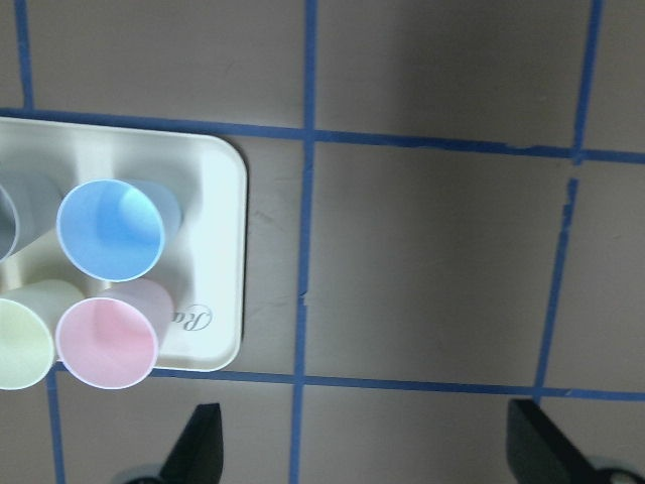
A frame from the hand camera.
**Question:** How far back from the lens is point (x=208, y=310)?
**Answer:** 17.4 in, roughly.

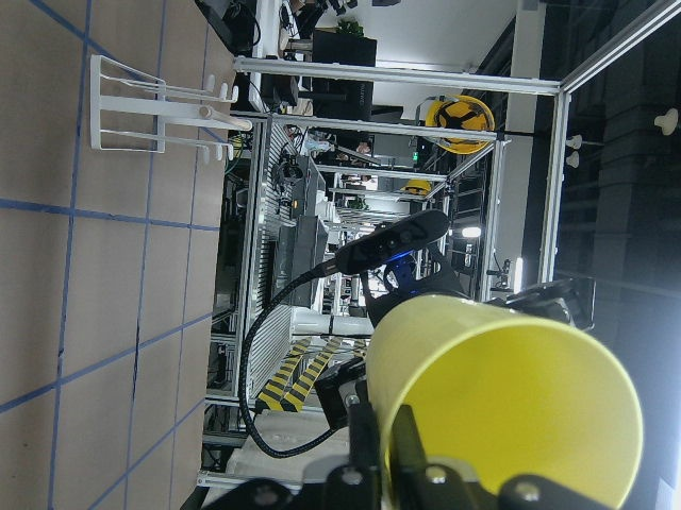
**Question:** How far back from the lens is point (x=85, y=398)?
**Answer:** 30.0 in, roughly.

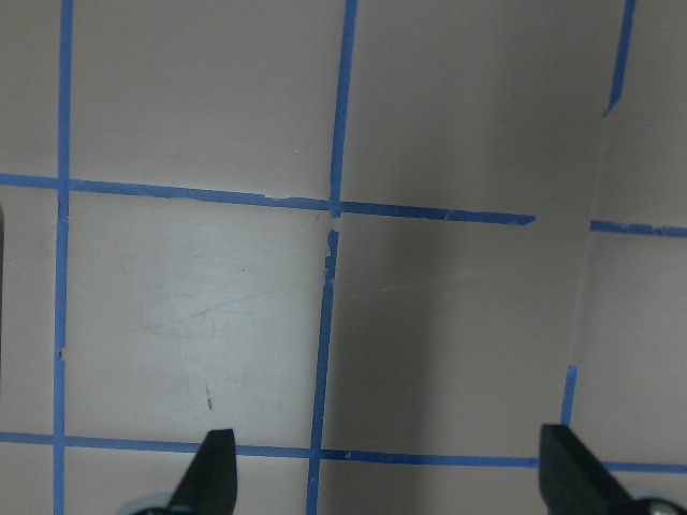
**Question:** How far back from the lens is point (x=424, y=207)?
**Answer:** 17.7 in, roughly.

